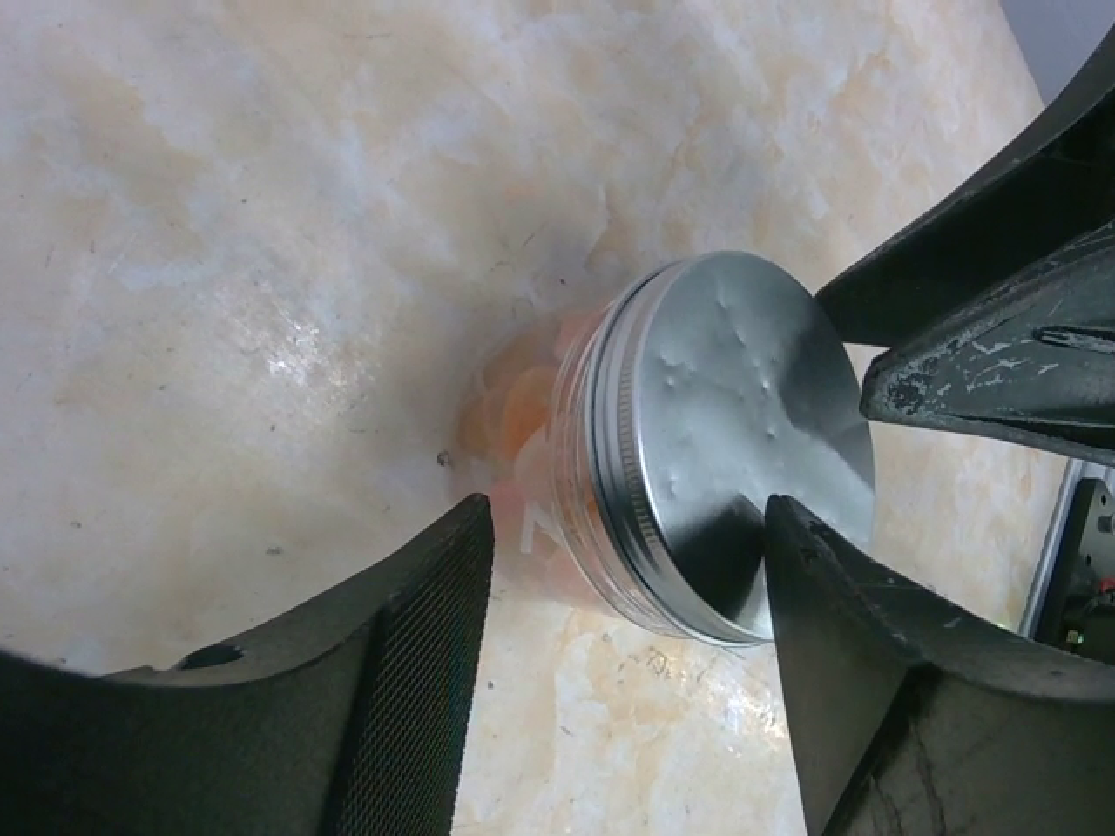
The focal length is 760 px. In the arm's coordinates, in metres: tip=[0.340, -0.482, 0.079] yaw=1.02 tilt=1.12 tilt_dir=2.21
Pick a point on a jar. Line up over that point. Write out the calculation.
Jar: at (661, 410)
Where the gripper would land: (629, 515)
Gap right in the picture ≈ -0.003 m
Gap up in the picture ≈ 0.020 m
Picture right, in the arm's axes = (cos(yaw), sin(yaw)) = (cos(1.02), sin(1.02)) = (0.523, 0.852)
Picture up, in the arm's axes = (-sin(yaw), cos(yaw)) = (-0.852, 0.523)
Move = gap right × picture right + gap up × picture up = -0.003 × (0.523, 0.852) + 0.020 × (-0.852, 0.523) = (-0.019, 0.008) m
Target = tip + move = (0.340, -0.482) + (-0.019, 0.008) = (0.321, -0.474) m
Distance to move = √((-0.019)² + 0.008²) = 0.021 m
Lined up before moving (within 0.02 m)? 0.021 ≥ 0.02, so no
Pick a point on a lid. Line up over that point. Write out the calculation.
Lid: at (727, 425)
Where the gripper would land: (629, 515)
Gap right in the picture ≈ 0.016 m
Gap up in the picture ≈ 0.018 m
Picture right, in the arm's axes = (cos(yaw), sin(yaw)) = (cos(1.02), sin(1.02)) = (0.523, 0.852)
Picture up, in the arm's axes = (-sin(yaw), cos(yaw)) = (-0.852, 0.523)
Move = gap right × picture right + gap up × picture up = 0.016 × (0.523, 0.852) + 0.018 × (-0.852, 0.523) = (-0.007, 0.023) m
Target = tip + move = (0.340, -0.482) + (-0.007, 0.023) = (0.333, -0.459) m
Distance to move = √((-0.007)² + 0.023²) = 0.024 m
Lined up before moving (within 0.02 m)? 0.024 ≥ 0.02, so no
